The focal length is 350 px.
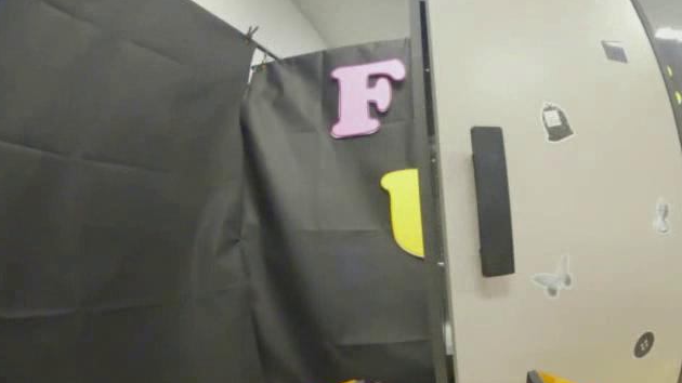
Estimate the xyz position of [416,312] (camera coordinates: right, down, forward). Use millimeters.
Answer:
(216, 424, 989)

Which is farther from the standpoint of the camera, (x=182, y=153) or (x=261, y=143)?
(x=261, y=143)

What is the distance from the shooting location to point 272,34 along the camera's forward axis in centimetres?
238.8

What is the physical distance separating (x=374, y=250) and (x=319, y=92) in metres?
0.763

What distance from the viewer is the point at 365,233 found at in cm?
112.2

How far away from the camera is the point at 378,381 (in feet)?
3.176

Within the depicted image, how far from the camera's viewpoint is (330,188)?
121.4 cm

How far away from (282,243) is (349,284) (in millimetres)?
282

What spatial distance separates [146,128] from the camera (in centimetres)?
91.1

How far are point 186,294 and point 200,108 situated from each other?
0.696 meters

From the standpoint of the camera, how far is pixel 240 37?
4.569ft

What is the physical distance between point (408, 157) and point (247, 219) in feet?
2.071

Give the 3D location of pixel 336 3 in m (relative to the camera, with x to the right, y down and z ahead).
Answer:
(-0.170, -1.952, 2.790)

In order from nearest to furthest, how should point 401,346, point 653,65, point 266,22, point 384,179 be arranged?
point 653,65, point 401,346, point 384,179, point 266,22

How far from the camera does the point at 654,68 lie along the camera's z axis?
33.3cm

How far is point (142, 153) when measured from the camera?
2.923ft

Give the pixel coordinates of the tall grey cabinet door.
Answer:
(559, 216)

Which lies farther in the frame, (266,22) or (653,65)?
(266,22)
